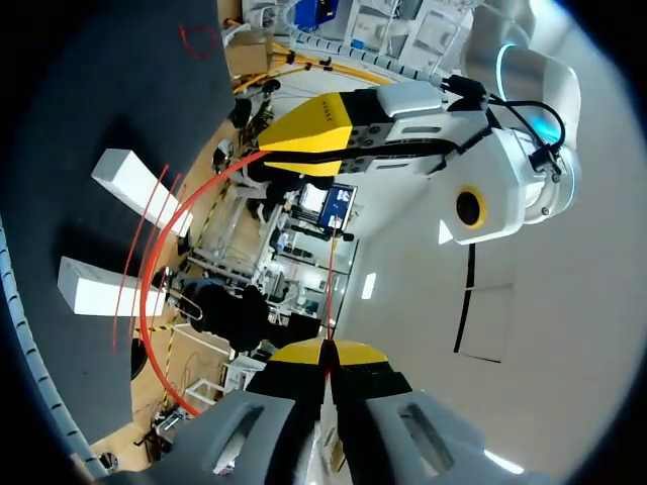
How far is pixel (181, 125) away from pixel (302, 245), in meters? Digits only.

5.464

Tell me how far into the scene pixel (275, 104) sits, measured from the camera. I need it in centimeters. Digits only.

230.1

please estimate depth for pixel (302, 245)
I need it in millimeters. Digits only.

5836

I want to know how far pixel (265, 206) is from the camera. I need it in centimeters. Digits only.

316.4

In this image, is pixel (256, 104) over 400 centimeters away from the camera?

no

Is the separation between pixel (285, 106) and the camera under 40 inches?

no

